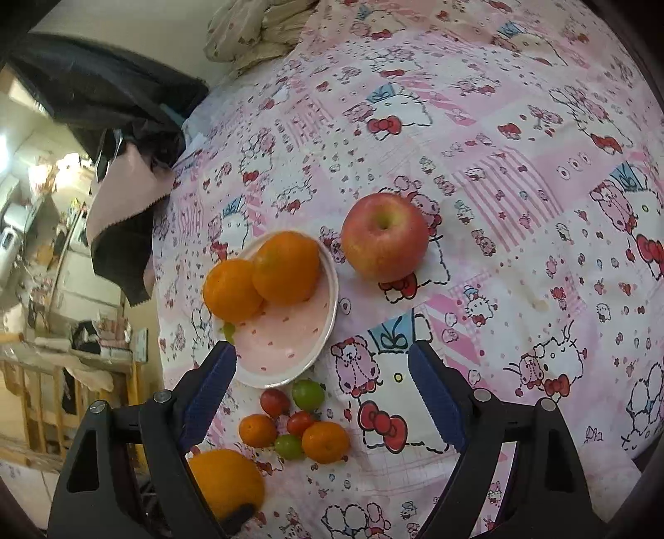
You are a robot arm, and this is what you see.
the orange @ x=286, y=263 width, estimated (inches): 2.8
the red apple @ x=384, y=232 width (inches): 3.1
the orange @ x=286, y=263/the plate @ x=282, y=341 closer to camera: orange
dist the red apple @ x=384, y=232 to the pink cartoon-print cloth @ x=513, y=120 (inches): 9.0
